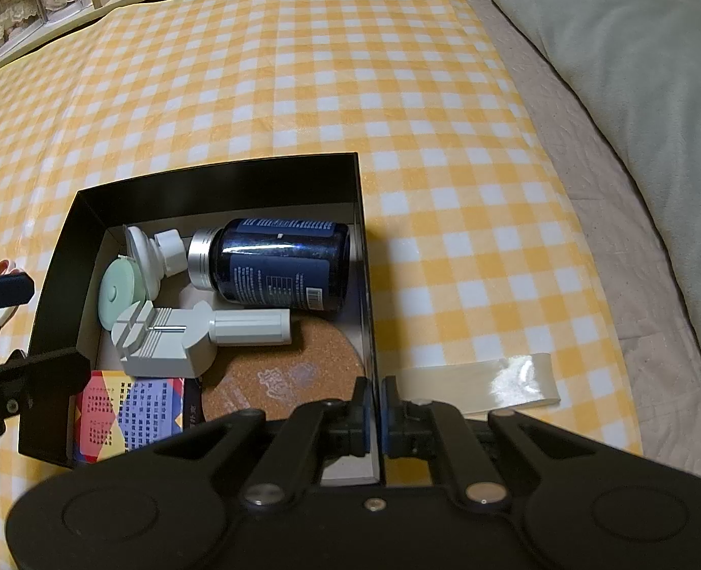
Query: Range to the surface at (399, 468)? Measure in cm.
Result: 17.3 centimetres
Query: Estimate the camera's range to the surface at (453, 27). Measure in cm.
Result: 37.8 centimetres
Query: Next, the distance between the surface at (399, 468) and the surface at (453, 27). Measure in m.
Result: 0.471 metres
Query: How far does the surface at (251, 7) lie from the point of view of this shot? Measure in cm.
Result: 38.7 centimetres
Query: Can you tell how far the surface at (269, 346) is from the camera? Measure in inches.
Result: 8.4 inches
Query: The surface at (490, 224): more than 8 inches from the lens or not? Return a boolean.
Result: True
